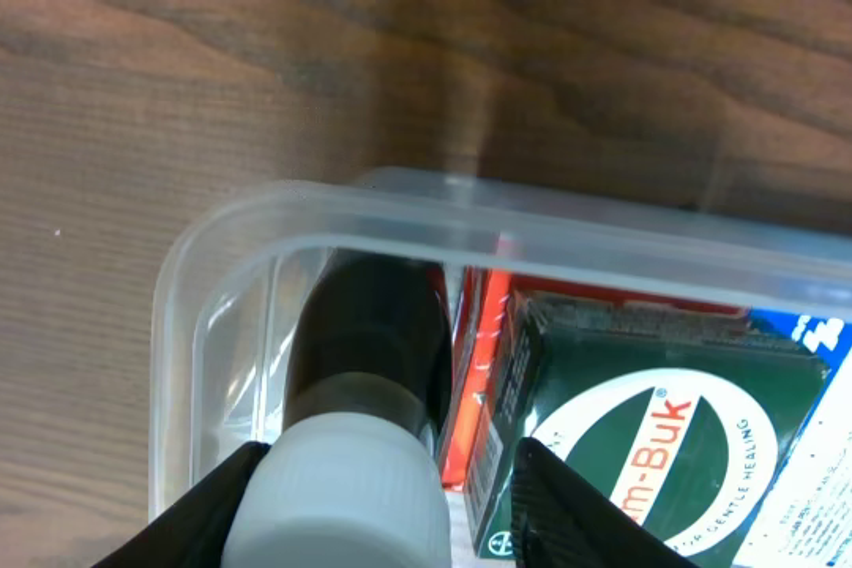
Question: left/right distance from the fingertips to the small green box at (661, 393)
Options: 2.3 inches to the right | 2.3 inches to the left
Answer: 2.3 inches to the right

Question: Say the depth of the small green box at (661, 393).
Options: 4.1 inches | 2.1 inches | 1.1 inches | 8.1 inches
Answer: 4.1 inches

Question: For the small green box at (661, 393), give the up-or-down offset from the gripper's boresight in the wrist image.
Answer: 0.2 inches up

